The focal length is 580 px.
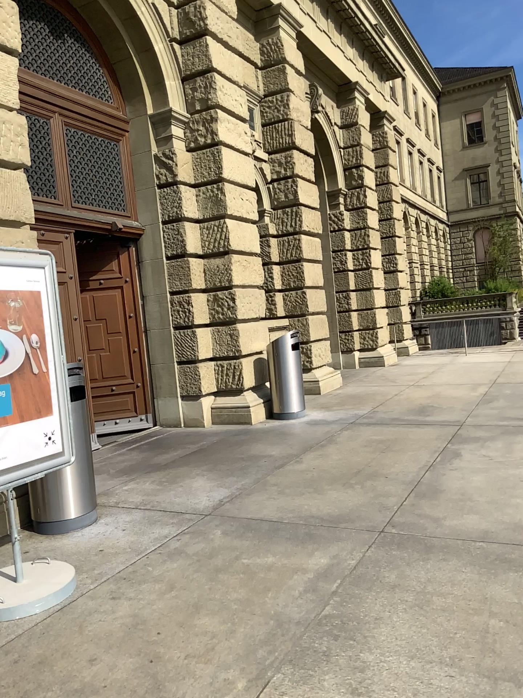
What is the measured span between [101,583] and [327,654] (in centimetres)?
152

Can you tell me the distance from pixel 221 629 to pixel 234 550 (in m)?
0.91

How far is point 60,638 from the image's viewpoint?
2869mm

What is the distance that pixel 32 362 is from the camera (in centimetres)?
358

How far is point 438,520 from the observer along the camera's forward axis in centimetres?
388

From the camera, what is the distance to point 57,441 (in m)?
3.71

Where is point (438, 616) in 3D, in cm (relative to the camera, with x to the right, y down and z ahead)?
(86, 132, 280)

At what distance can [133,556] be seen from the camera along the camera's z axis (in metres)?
3.80

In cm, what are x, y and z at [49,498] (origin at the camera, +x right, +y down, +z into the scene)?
(-158, 118, 434)

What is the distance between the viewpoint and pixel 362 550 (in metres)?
3.58

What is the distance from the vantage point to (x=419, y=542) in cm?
362

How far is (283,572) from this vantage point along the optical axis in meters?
3.37

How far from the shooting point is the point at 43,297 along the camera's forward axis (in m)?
3.58

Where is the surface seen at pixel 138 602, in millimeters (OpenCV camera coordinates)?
(-662, 1422, 3166)
